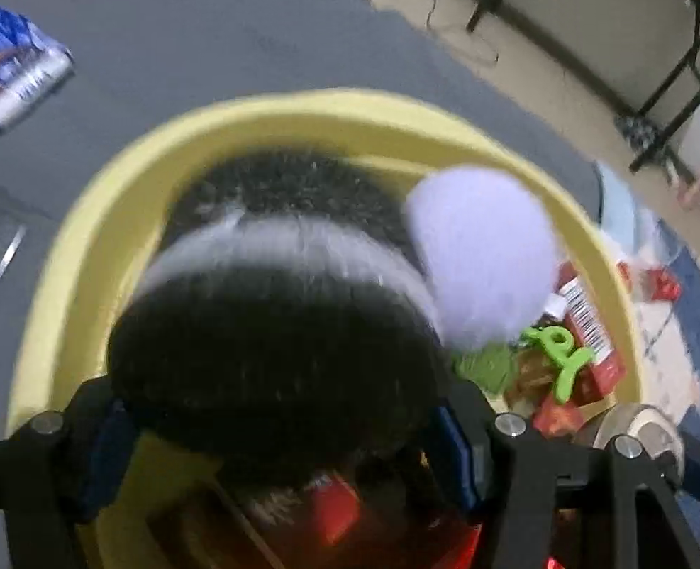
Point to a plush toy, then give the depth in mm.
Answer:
[274,363], 65 mm

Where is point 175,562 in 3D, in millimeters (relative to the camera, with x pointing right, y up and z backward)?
(-49, -89, -108)

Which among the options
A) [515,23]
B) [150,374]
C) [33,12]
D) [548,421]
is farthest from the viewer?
[515,23]

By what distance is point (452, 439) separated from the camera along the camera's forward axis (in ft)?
0.274

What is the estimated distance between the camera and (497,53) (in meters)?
1.380

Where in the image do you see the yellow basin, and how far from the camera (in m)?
(69, 271), 0.113 m

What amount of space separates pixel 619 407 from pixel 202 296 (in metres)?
0.131

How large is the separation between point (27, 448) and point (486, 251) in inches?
4.68

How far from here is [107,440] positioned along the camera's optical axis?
74mm

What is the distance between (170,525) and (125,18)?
253mm

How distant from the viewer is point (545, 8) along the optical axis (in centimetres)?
150.3

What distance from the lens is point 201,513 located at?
115mm

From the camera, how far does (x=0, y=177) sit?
5.52 inches

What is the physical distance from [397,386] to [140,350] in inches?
1.71

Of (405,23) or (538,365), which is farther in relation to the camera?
(405,23)

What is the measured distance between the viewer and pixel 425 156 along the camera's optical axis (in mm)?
192

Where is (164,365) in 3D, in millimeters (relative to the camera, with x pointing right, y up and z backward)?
(-30, -14, -67)

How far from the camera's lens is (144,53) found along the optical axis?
18.8cm
